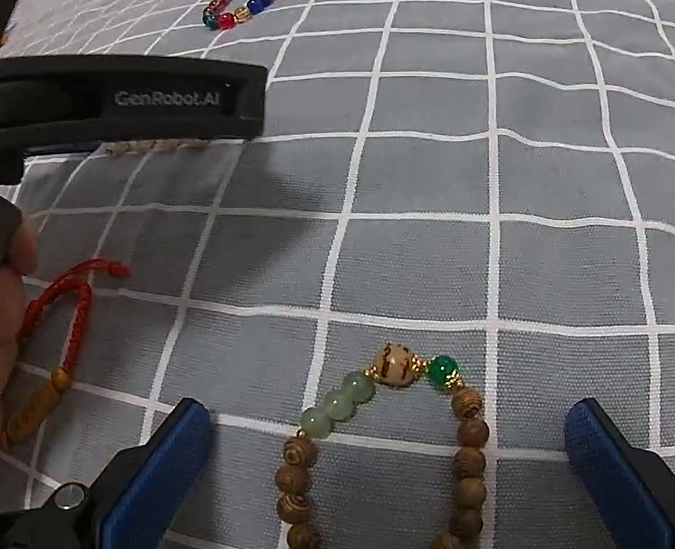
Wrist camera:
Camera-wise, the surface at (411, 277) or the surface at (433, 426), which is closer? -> The surface at (433, 426)
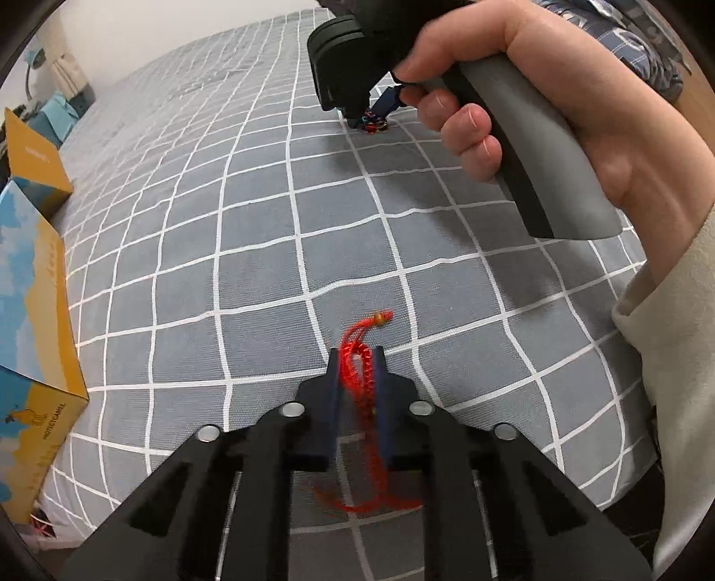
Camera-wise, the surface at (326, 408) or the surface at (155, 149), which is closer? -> The surface at (326, 408)
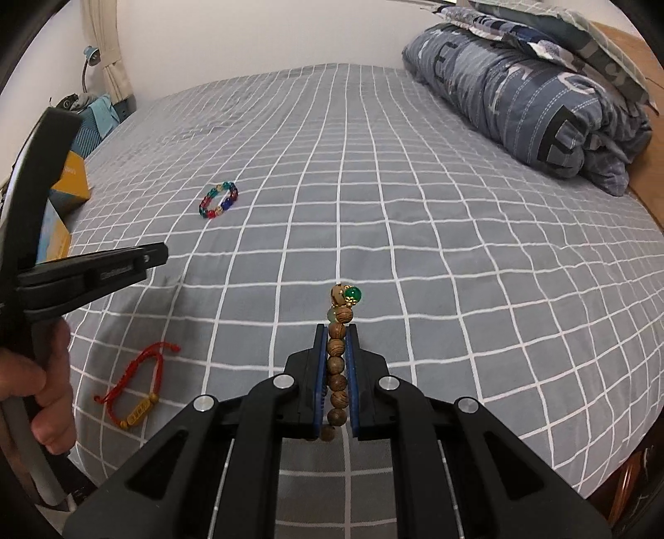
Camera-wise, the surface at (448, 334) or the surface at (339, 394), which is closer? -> The surface at (339, 394)
